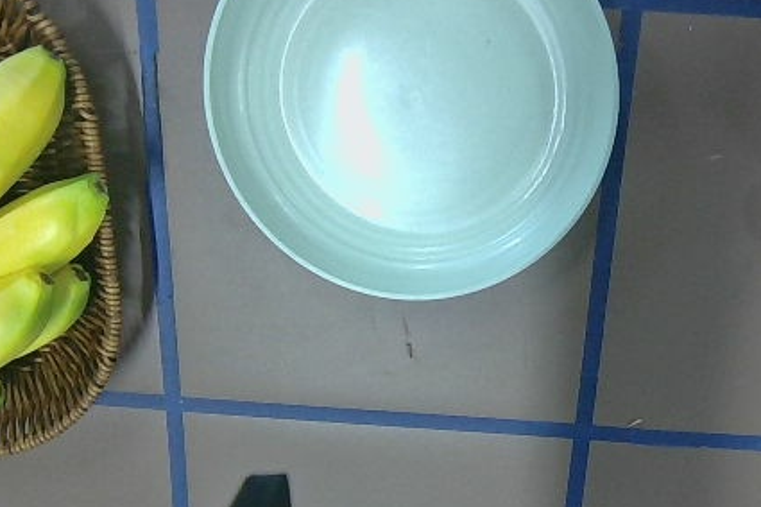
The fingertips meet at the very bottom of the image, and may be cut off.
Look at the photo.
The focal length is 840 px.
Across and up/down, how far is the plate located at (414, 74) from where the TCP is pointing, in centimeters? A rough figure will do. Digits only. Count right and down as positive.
-5, -9
